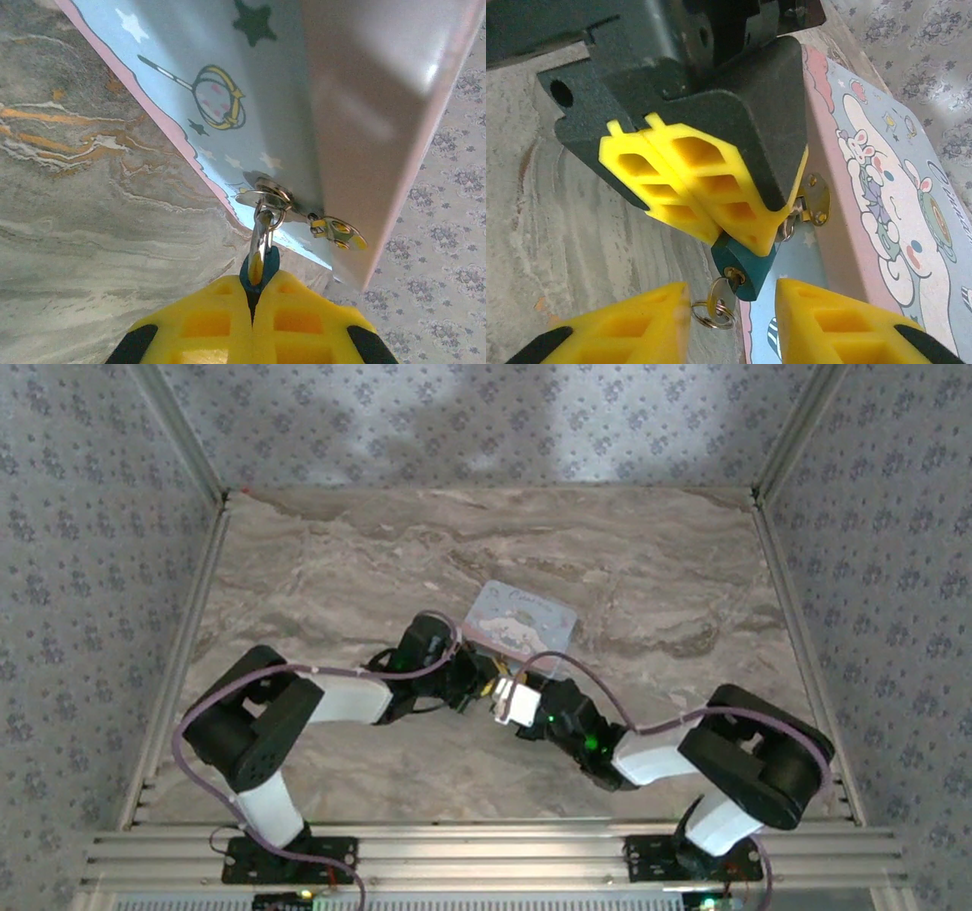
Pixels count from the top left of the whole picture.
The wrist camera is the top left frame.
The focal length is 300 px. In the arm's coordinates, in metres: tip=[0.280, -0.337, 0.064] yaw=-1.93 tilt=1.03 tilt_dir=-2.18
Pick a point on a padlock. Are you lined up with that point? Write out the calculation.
Padlock: at (258, 267)
Where the gripper would land if lowered straight down: (145, 234)
Error right in the image ≈ 0.003 m
Error up in the image ≈ 0.012 m (measured parallel to the ground, though from here the point appears below the landing spot)
Image right, in the arm's axes = (cos(yaw), sin(yaw)) = (cos(-1.93), sin(-1.93)) = (-0.352, -0.936)
Image up, in the arm's axes = (-sin(yaw), cos(yaw)) = (0.936, -0.352)
Move = error right × image right + error up × image up = 0.003 × (-0.352, -0.936) + 0.012 × (0.936, -0.352) = (0.010, -0.007) m
Goal = tip + move = (0.280, -0.337) + (0.010, -0.007) = (0.290, -0.344) m
Length of the move = √(0.010² + (-0.007)²) = 0.012 m
Lined up (within 0.02 m)? 0.012 < 0.02, so yes
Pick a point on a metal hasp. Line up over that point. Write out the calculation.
Metal hasp: at (266, 198)
Where the gripper would land if lowered straight down: (145, 234)
Error right in the image ≈ 0.022 m
Error up in the image ≈ 0.020 m
Image right, in the arm's axes = (cos(yaw), sin(yaw)) = (cos(-1.93), sin(-1.93)) = (-0.352, -0.936)
Image up, in the arm's axes = (-sin(yaw), cos(yaw)) = (0.936, -0.352)
Move = error right × image right + error up × image up = 0.022 × (-0.352, -0.936) + 0.020 × (0.936, -0.352) = (0.011, -0.028) m
Goal = tip + move = (0.280, -0.337) + (0.011, -0.028) = (0.291, -0.365) m
Length of the move = √(0.011² + (-0.028)²) = 0.030 m
Lined up to begin with (within 0.02 m)? 0.030 ≥ 0.02, so no
